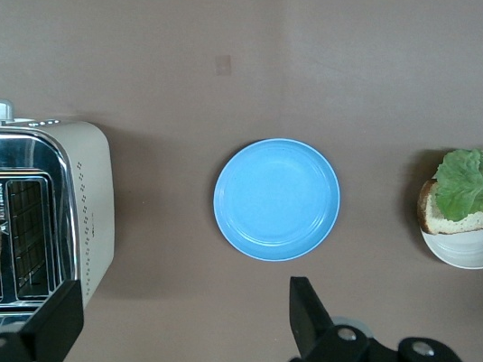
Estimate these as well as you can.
Please give the horizontal and the vertical move that line up the jaws with the toaster at <46, 169>.
left: 6.4 in, up: 1.1 in
sideways move needed to align with the blue plate at <276, 196>?
right: 4.5 in
Camera-to-toaster at <46, 169> range?
about 14.5 in
what is distance of the blue plate at <276, 196> to the camera
about 22.1 in
